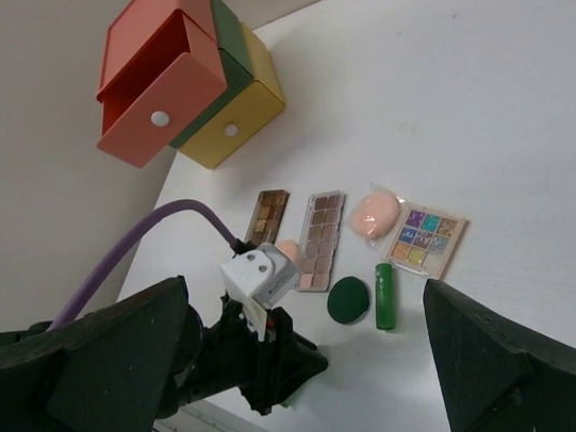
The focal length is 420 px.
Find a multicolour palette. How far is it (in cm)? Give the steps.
Position in the image: (427, 235)
Edges: (413, 270), (436, 211)
Size in the image = sqrt((436 - 413)^2 + (270 - 211)^2) = 63 px
True size: about 6.7 cm
Distance from the camera = focal length * true size / size in the image = 420 * 6.7 / 63 = 44.7 cm
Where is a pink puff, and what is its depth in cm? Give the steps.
Position in the image: (377, 212)
Edges: (361, 236), (391, 193)
Size in the image = sqrt((391 - 361)^2 + (236 - 193)^2) = 52 px
True size: about 5.9 cm
Distance from the camera = focal length * true size / size in the image = 420 * 5.9 / 52 = 47.7 cm
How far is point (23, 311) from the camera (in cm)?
71.9
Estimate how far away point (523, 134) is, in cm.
41.3
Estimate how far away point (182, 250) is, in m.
0.713
